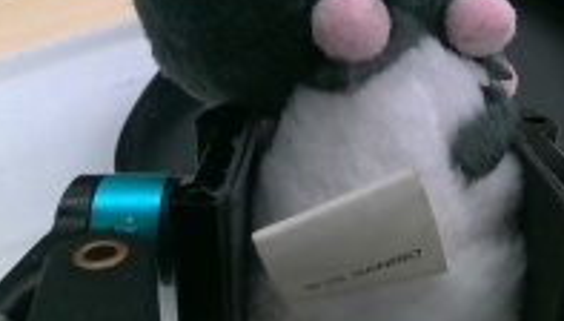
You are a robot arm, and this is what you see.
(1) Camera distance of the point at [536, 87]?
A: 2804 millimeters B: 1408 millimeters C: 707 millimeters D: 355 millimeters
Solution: D
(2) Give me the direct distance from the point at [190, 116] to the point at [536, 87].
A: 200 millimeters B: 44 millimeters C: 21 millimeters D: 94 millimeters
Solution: A
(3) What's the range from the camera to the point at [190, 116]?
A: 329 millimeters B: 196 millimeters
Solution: A
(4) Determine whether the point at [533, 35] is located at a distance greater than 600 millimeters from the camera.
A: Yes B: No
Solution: B
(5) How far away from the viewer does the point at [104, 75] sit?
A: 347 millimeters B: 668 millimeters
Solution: A
